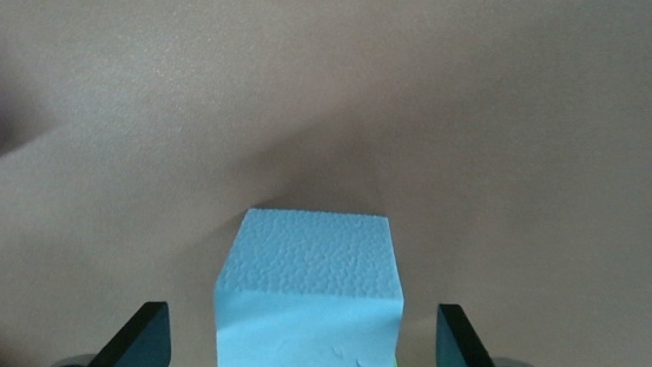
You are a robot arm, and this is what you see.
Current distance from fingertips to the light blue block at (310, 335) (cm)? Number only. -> 1.8
